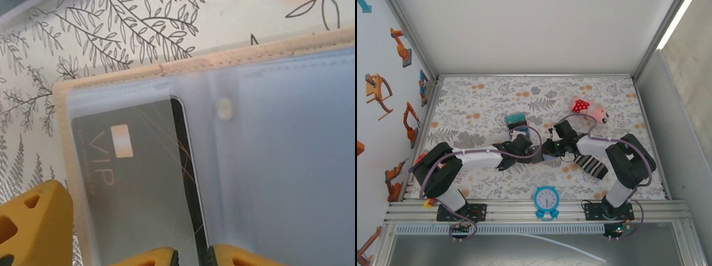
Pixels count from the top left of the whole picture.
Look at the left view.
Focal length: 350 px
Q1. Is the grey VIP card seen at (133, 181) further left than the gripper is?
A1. Yes

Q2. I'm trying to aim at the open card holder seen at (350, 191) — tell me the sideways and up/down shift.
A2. Right 0.036 metres, then up 0.025 metres

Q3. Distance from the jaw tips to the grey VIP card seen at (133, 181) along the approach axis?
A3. ~0.036 metres

